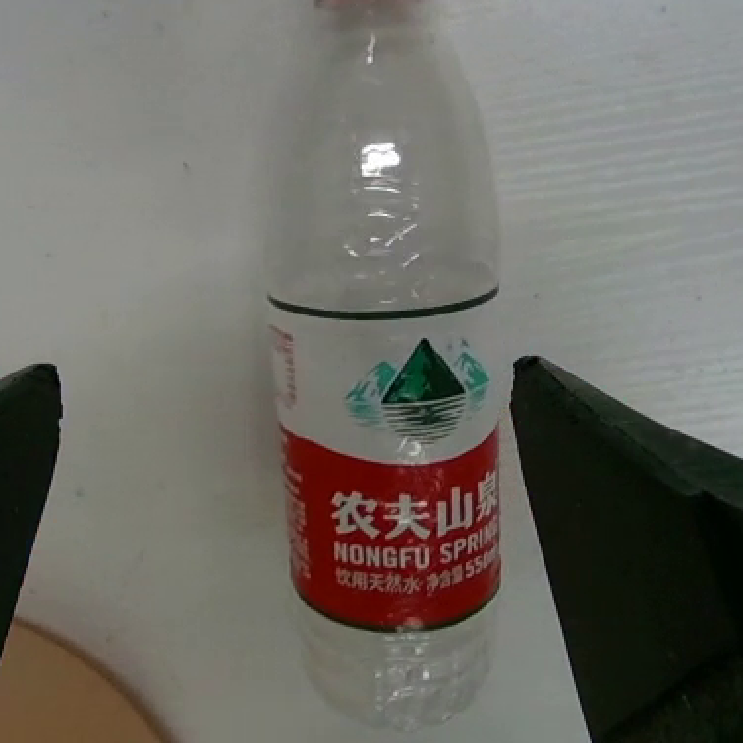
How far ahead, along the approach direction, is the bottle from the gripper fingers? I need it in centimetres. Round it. 5 centimeters
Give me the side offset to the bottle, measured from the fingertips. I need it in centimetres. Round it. 2 centimeters right
